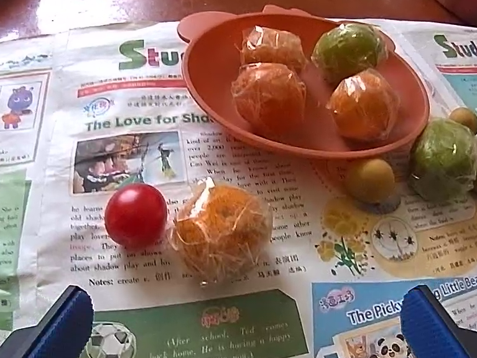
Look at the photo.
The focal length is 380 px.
- Compared with the bigger wrapped green fruit near (443, 161), does the red tomato near (137, 216) have more room between it and the photo's top edge?
A) no
B) yes
- B
- If pixels are streamed from the bottom row upward, does the red tomato near (137, 216) arrive before the bigger wrapped green fruit near (443, 161)?
A) no
B) yes
- B
- Would a gripper entering from the left border of the photo reach the bigger wrapped green fruit near (443, 161) sooner than one entering from the right border?
A) yes
B) no
- B
- Going sideways from the right border of the picture to the red tomato near (137, 216), would the path cross the bigger wrapped green fruit near (443, 161)'s horizontal position?
A) yes
B) no
- A
- If the robot grabbed at the view's centre and missed the red tomato near (137, 216), which way should the next attempt move, right or left?
A) left
B) right
- A
